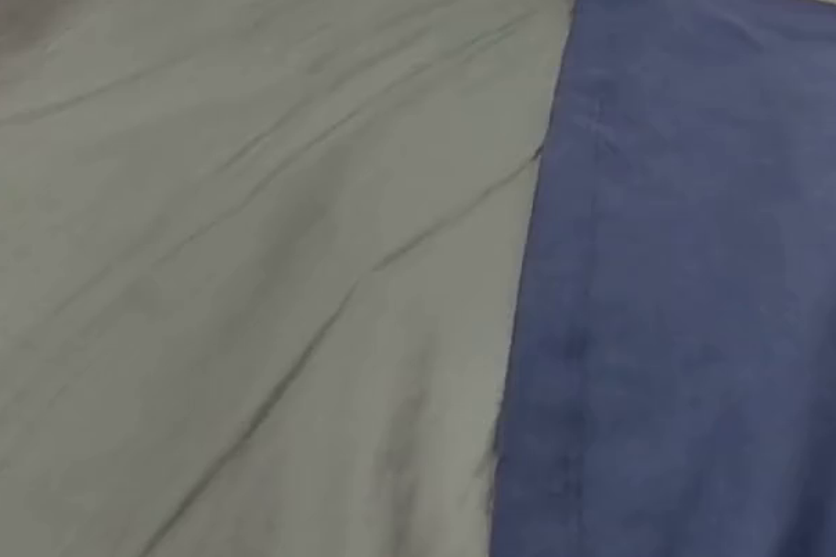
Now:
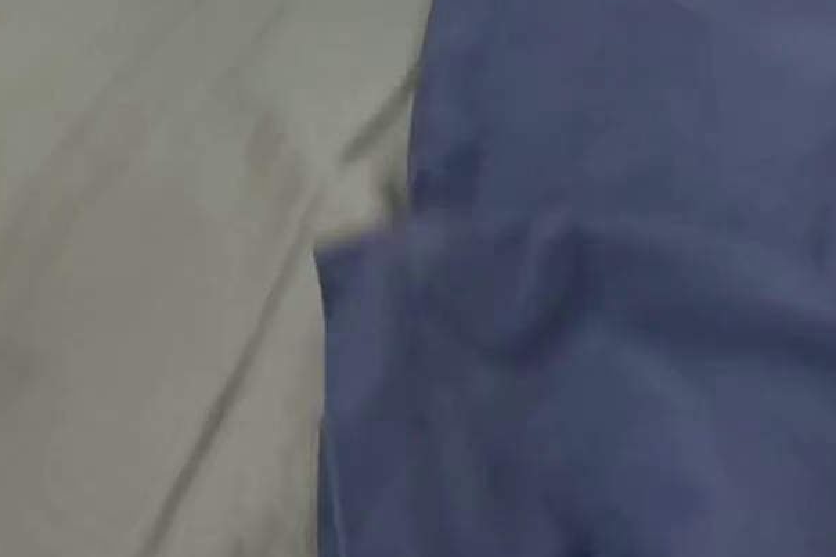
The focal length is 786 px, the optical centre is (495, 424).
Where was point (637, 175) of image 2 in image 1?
[721, 240]
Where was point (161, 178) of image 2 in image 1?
[305, 191]
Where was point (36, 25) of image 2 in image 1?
[210, 71]
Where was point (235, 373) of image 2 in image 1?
[346, 337]
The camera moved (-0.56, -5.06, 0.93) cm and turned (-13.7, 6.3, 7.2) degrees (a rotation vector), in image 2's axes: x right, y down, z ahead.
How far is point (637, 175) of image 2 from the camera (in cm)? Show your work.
In image 1: (721, 240)
Lens distortion: too large to triangulate
Estimated depth ≈ 21.6 cm
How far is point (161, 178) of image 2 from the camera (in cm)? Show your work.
In image 1: (305, 191)
Lens distortion: too large to triangulate
Estimated depth ≈ 20.1 cm
